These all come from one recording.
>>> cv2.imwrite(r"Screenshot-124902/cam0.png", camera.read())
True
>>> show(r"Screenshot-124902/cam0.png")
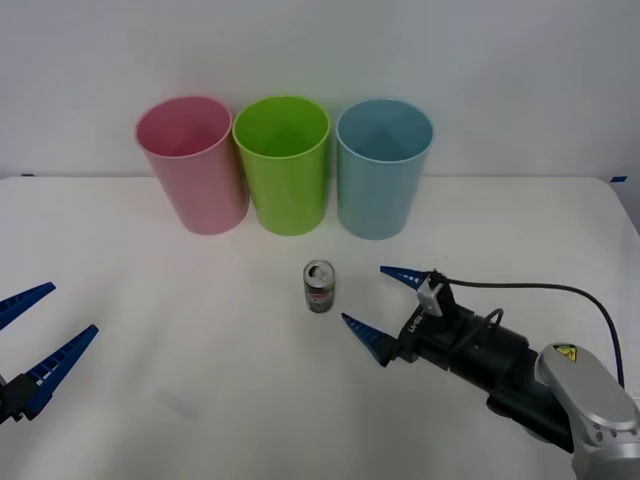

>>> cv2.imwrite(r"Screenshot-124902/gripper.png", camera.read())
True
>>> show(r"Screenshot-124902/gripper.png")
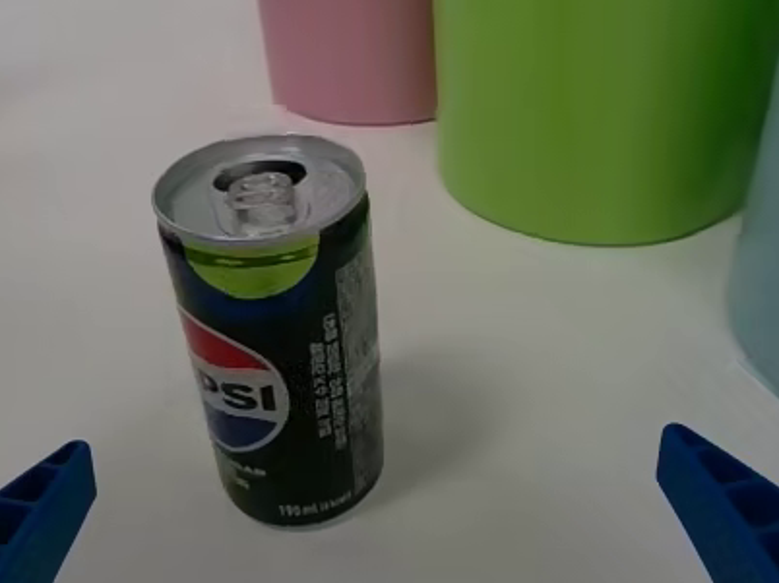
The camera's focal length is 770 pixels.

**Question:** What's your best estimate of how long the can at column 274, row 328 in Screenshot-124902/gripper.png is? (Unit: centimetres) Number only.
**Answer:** 11

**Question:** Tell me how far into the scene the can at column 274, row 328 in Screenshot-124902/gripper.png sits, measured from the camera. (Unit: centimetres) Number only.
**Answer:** 18

